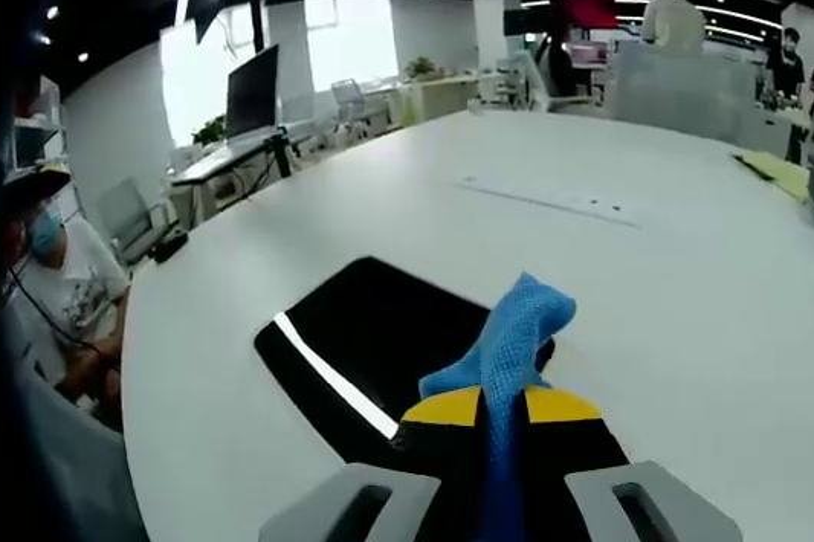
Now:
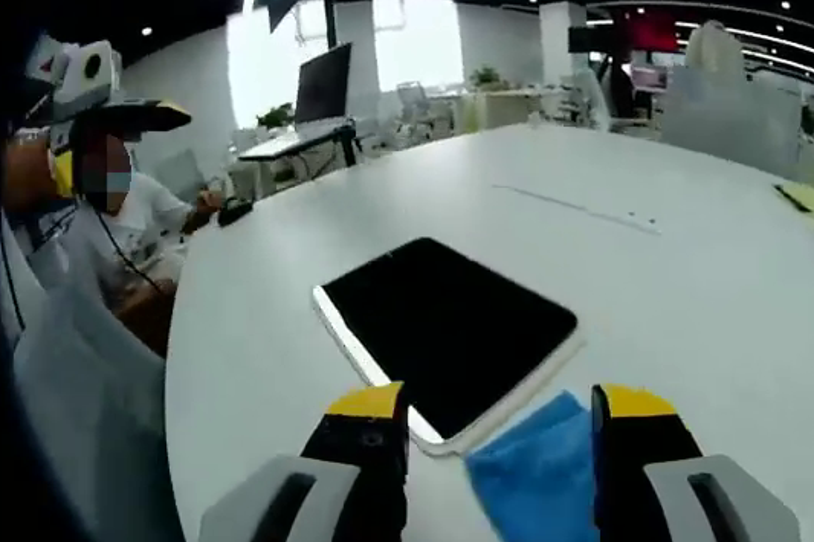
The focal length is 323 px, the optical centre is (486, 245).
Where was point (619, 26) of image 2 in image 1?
[555, 6]
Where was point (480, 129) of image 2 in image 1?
[418, 121]
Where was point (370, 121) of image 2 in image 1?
[306, 123]
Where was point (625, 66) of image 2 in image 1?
[564, 45]
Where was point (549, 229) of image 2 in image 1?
[508, 230]
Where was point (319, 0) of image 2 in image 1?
[246, 5]
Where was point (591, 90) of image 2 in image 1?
[528, 71]
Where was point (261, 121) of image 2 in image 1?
[197, 137]
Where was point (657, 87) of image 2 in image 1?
[596, 63]
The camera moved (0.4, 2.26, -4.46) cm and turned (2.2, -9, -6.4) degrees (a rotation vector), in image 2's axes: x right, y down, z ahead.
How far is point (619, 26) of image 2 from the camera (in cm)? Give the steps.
Same point in image 1: (555, 6)
Lens distortion: too large to triangulate
Estimated depth ≈ 223.5 cm
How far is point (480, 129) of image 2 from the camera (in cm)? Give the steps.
Same point in image 1: (418, 121)
Lens distortion: too large to triangulate
Estimated depth ≈ 394.0 cm
